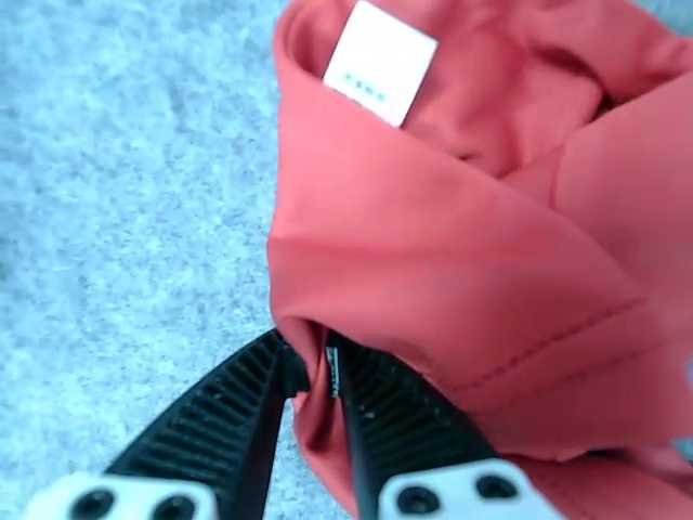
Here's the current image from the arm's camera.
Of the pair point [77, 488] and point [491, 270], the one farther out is point [491, 270].
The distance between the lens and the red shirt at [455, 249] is 10.9 cm.
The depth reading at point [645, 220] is 10.5 cm.
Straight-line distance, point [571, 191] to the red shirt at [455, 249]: 2.8 cm.
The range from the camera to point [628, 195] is 10.5 cm.
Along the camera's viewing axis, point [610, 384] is 11.3 cm out.
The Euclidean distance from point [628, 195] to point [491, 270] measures 3.3 cm.
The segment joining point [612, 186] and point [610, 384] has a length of 4.5 cm.
